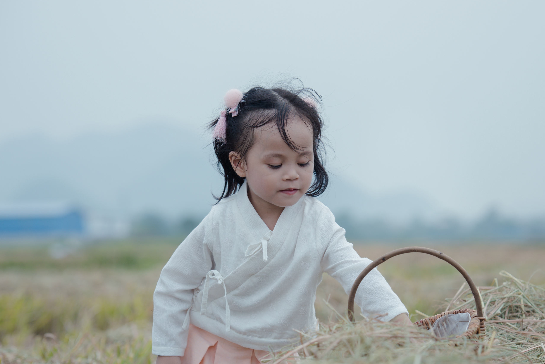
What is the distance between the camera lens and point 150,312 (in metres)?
4.44

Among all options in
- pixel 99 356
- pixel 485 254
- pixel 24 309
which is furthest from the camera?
pixel 485 254

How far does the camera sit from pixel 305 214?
78.6 inches

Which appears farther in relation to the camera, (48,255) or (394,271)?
(48,255)

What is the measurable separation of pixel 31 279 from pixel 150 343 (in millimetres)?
4572

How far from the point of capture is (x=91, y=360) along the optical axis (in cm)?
254

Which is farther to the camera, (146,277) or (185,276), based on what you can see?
(146,277)

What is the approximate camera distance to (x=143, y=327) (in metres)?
3.77

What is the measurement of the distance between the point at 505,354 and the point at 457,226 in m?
49.0

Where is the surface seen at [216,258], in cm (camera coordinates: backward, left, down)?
(-206, 23, 31)

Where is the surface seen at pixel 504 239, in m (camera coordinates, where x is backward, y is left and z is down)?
(-35.59, -16.66, 4.11)

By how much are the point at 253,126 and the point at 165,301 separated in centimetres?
77

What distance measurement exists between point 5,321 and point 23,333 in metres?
0.33

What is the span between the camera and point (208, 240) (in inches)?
80.4

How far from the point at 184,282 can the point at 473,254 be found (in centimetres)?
1415

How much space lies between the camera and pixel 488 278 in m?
4.73

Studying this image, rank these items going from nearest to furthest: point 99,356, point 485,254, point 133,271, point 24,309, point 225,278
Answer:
point 225,278 → point 99,356 → point 24,309 → point 133,271 → point 485,254

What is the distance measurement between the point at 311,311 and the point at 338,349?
2.23 feet

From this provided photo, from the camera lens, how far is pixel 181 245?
2.05 meters

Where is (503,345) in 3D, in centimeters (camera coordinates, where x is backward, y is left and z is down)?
(-160, -75, 53)

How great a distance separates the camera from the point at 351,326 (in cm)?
140

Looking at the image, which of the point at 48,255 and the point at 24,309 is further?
the point at 48,255

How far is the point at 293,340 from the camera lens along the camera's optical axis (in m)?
1.58
